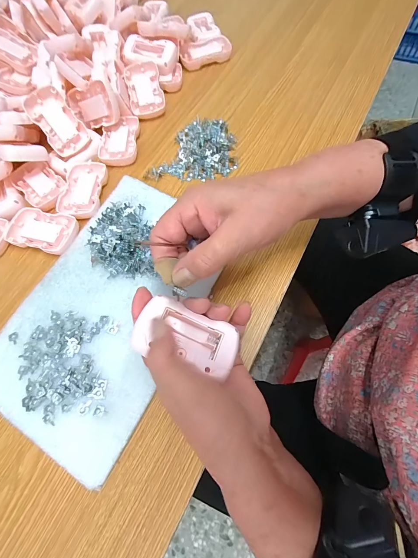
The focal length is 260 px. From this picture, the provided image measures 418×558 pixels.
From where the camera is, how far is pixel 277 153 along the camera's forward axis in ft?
1.265

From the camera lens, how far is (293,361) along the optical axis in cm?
93.2

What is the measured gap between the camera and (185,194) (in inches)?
7.79

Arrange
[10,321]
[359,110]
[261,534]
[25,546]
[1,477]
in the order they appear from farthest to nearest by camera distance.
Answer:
[359,110] → [10,321] → [1,477] → [25,546] → [261,534]

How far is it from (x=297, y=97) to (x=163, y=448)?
527 millimetres

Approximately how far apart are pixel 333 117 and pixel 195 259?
37.6 cm

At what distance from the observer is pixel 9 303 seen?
315 mm

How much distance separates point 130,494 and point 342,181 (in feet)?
1.040

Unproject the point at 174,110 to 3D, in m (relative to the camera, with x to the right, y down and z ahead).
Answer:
(-0.057, -0.278, 0.440)

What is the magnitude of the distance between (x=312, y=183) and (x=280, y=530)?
0.242 m

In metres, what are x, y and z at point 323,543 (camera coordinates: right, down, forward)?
(0.077, 0.179, 0.178)

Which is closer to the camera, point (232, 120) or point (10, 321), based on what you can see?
point (10, 321)

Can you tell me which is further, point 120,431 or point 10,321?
point 10,321

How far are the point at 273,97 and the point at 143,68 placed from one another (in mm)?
215

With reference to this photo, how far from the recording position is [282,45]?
52.3 cm

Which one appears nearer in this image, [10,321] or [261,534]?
[261,534]

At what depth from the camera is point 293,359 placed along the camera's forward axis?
93.1 centimetres

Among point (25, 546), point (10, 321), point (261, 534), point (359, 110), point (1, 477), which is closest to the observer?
point (261, 534)

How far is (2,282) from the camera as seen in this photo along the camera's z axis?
326mm

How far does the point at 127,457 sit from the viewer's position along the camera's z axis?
238 mm

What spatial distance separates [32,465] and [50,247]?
235 millimetres

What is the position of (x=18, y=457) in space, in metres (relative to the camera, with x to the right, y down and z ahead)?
(-0.184, 0.173, 0.247)

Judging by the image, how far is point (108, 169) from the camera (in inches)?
15.15
